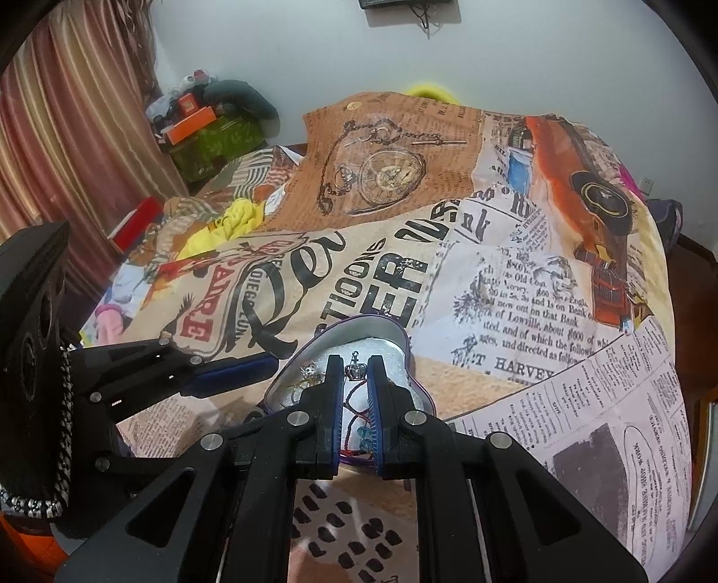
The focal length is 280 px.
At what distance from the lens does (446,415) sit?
0.533ft

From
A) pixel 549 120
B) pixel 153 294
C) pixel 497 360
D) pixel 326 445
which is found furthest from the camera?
pixel 549 120

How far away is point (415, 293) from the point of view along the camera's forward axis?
8.99 inches

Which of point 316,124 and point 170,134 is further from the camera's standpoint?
point 170,134

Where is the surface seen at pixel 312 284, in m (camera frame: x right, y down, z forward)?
(-0.038, -0.012, 0.281)

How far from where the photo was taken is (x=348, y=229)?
323mm

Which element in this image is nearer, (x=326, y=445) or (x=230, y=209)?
(x=326, y=445)

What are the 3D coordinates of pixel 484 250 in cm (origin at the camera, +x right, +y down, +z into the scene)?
(12.0, -4.0, 22.4)

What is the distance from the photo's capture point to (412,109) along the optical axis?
52.0cm

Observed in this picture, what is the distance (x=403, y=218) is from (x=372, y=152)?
264 mm

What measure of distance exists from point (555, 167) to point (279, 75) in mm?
1455

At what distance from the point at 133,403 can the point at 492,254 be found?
278mm

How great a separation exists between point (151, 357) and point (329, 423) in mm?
114

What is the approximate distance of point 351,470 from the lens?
14.8 centimetres

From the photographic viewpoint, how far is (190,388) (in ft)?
0.396

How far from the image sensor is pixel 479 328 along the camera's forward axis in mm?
195

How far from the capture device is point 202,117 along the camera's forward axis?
3.521ft

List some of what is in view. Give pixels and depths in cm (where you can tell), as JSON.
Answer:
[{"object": "small crown charm", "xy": [356, 369], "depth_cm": 17.7}, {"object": "tin", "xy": [406, 348], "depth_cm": 17.3}, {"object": "red cord", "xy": [349, 430]}]
